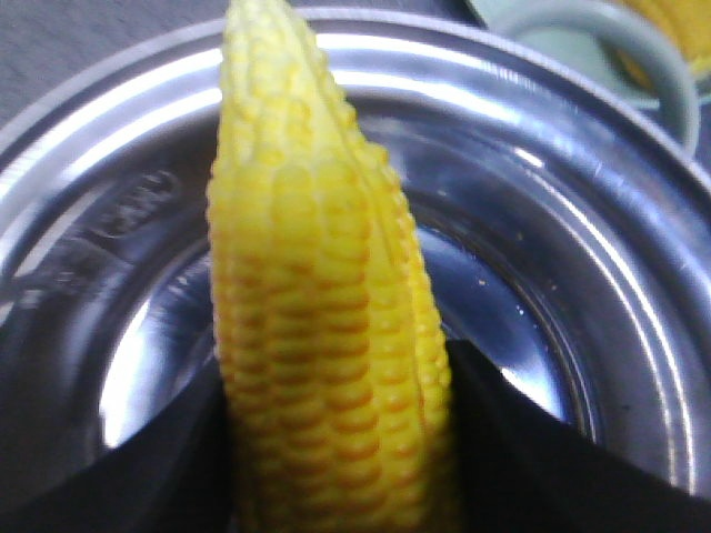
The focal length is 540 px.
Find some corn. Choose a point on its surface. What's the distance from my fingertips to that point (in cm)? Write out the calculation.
Where the fingertips would meet: pixel (344, 378), depth ~ 12.0 cm
Corn: pixel (331, 355), depth ~ 8.4 cm
Forward = object depth - fingertip depth = 8.4 - 12.0 = -3.6 cm
Right of the fingertips ~ -0.2 cm
Down from the fingertips ~ -1.3 cm
Total distance = sqrt(forward**2 + right**2 + down**2) = sqrt((-3.6)**2 + (-0.2)**2 + (-1.3)**2) = 3.8 cm
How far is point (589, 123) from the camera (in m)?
0.156
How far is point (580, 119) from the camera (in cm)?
15.6
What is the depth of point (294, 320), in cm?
8.6
